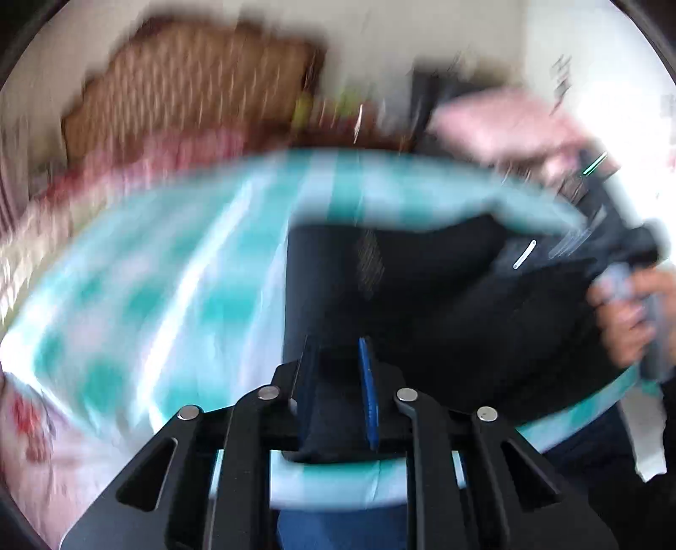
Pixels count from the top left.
<question>What depth does the camera see the spot seen at (444, 296) at in inches? No need to be exact.</question>
<answer>8 inches</answer>
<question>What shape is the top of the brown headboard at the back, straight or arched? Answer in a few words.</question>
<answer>Arched, rising toward the middle</answer>
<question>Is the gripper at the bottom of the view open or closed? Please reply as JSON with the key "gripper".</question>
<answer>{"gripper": "open"}</answer>
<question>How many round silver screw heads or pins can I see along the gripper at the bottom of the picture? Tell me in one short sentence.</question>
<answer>There are four round silver screw heads or pins.</answer>
<question>what depth is the spot at (303, 403) at
In inches, please. No need to be exact.</question>
<answer>3 inches</answer>
<question>What's the depth of the spot at (406, 326) in this frame in inches? No need to be exact.</question>
<answer>8 inches</answer>
